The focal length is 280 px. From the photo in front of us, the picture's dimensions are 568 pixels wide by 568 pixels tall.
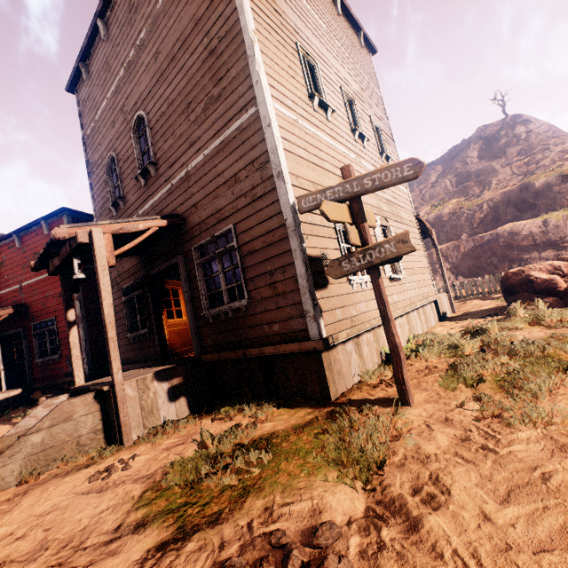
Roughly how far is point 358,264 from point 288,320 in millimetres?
1538

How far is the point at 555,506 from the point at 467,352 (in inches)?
156

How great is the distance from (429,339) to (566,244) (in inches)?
548

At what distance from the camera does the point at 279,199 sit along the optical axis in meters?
4.62

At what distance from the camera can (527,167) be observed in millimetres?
26188

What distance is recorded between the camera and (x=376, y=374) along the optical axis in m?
4.96

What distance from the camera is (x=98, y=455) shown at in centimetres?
430

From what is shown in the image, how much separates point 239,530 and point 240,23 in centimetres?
699

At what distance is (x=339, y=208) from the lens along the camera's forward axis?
145 inches

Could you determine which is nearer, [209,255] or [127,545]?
[127,545]

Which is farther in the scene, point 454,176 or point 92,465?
point 454,176

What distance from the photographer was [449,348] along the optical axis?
5.33 meters

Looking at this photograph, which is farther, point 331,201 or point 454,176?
point 454,176

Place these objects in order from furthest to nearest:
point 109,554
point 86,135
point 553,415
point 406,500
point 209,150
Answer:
point 86,135 → point 209,150 → point 553,415 → point 109,554 → point 406,500

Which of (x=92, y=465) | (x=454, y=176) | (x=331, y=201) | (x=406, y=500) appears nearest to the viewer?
(x=406, y=500)

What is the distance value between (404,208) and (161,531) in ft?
33.7

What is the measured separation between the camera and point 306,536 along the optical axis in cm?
194

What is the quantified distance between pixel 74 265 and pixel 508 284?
11.5 meters

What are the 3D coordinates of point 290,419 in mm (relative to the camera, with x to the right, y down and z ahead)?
(94, 1903, 3992)

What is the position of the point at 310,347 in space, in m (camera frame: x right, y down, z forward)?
(0.39, 0.95, 4.27)

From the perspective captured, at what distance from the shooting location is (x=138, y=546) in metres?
2.22

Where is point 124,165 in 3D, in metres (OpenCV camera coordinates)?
(-4.57, -3.40, 8.15)

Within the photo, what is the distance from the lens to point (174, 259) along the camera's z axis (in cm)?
652
